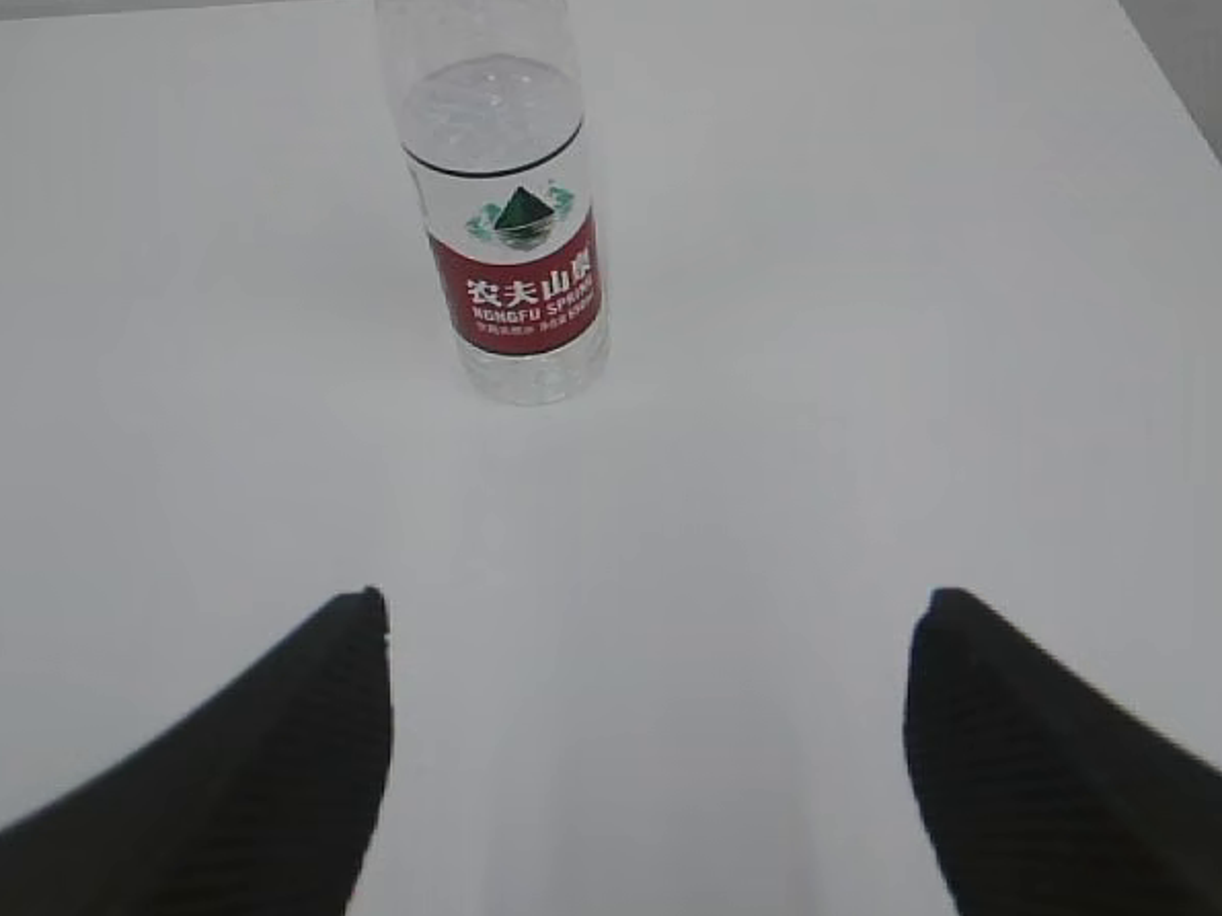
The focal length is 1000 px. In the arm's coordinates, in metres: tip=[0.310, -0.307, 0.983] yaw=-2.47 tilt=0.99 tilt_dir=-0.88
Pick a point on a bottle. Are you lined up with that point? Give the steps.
Bottle: pixel (479, 62)
Spot straight below the gripper: (651, 881)
Offset right in the picture ≈ -0.048 m
Offset up in the picture ≈ 0.210 m
Picture right, in the arm's axes = (cos(yaw), sin(yaw)) = (cos(-2.47), sin(-2.47)) = (-0.783, -0.622)
Picture up, in the arm's axes = (-sin(yaw), cos(yaw)) = (0.622, -0.783)
Move = offset right · picture right + offset up · picture up = -0.048 · (-0.783, -0.622) + 0.210 · (0.622, -0.783) = (0.168, -0.135) m
New position = tip + move = (0.310, -0.307) + (0.168, -0.135) = (0.478, -0.442) m
Length of the move = √(0.168² + (-0.135)²) = 0.216 m
Lined up (within 0.02 m)? 0.216 ≥ 0.02, so no
